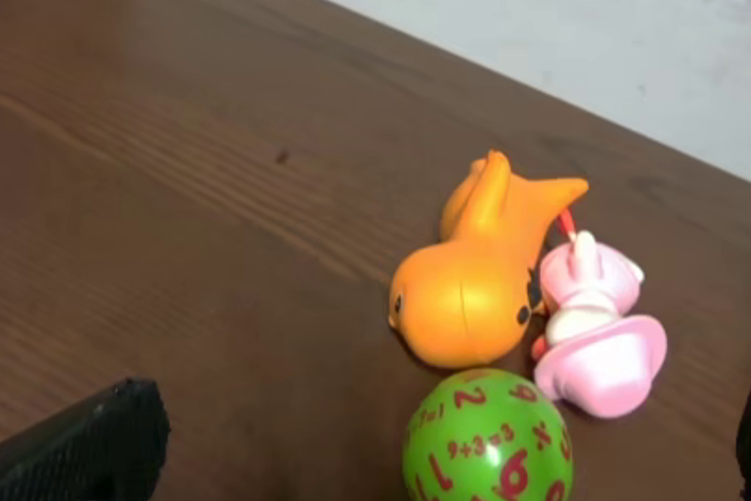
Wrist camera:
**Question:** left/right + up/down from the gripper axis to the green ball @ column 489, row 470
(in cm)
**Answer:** right 1.7 cm, down 10.6 cm

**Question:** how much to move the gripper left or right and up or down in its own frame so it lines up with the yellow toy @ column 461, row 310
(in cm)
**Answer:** right 0.8 cm, down 9.3 cm

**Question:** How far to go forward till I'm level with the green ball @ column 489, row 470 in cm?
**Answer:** 7.7 cm

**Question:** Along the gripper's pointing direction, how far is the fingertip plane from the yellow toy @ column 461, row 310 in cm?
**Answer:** 15.4 cm

